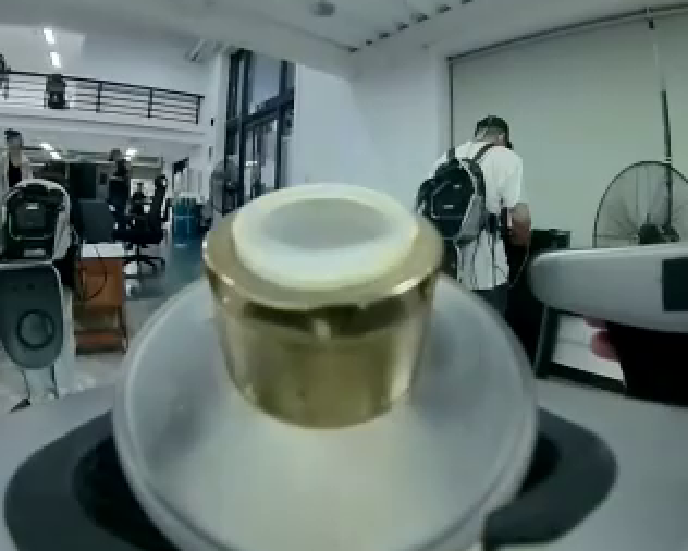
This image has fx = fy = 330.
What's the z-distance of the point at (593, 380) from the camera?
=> Roughly 2.02 m
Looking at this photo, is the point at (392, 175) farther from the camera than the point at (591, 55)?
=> Yes
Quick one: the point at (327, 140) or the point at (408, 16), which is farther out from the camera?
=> The point at (327, 140)
